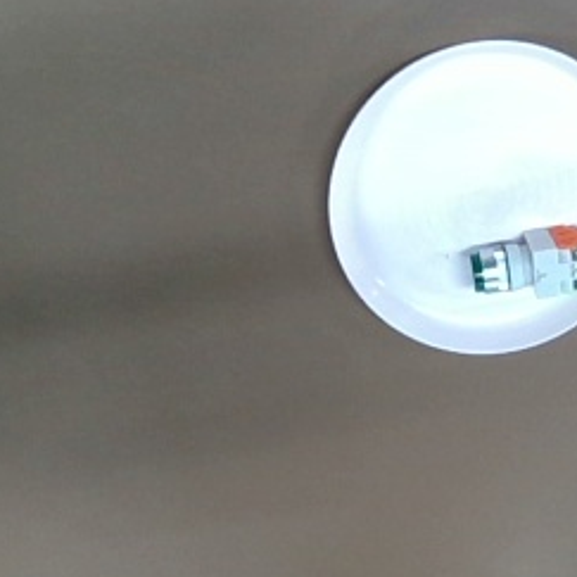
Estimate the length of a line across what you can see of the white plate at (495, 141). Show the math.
True span ≈ 18.3 cm
Edges: (491, 41), (491, 352)
Span in pixels = 352 - 41 = 311 px
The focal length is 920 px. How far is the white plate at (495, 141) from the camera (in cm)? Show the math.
Depth = focal length · true span / span in pixels = 920 · 18.3 / 311 = 54.1 cm
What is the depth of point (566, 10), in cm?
49.7
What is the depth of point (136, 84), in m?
0.504
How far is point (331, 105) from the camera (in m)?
0.514
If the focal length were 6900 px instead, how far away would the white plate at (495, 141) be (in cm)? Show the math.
Depth = focal length · true span / span in pixels = 6900 · 18.3 / 311 = 406.0 cm
